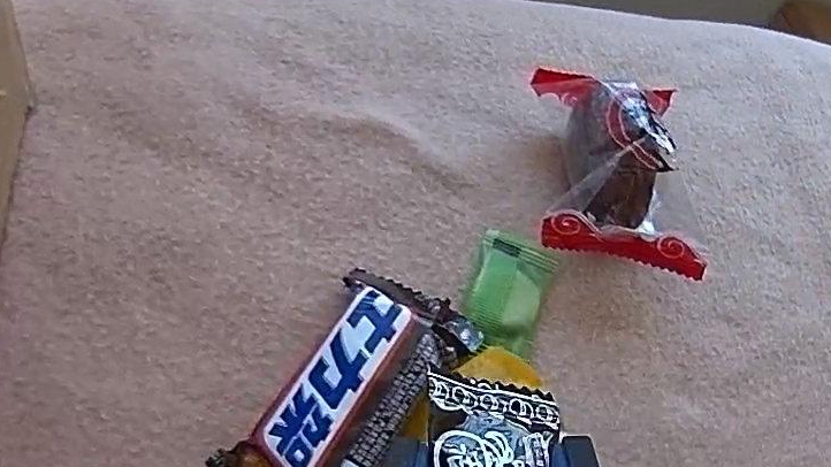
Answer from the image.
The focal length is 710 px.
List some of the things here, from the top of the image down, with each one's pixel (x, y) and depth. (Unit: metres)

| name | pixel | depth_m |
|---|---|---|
| red clear snack packet | [625, 198] | 0.222 |
| yellow wrapped candy | [492, 364] | 0.188 |

